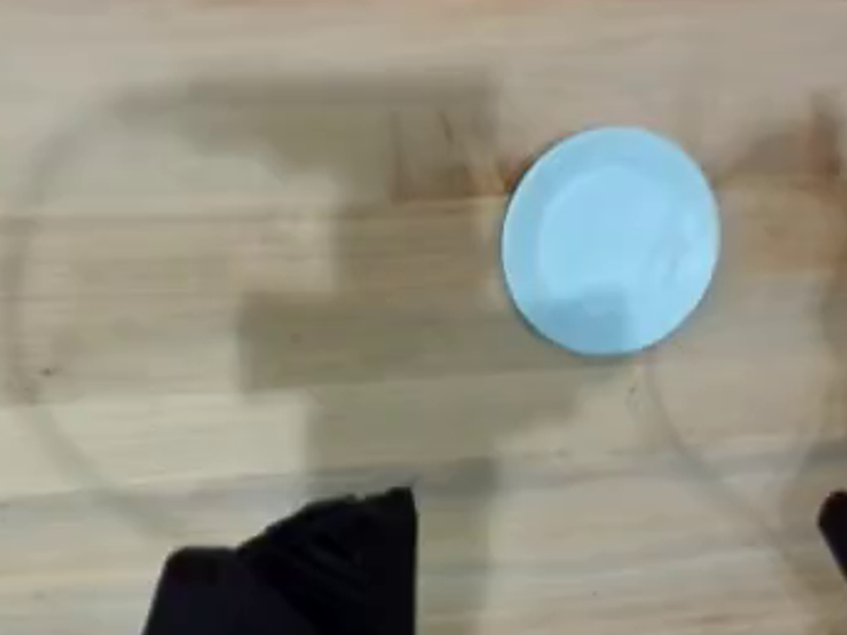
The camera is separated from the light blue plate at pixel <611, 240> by 461mm.
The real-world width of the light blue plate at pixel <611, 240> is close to 116mm.
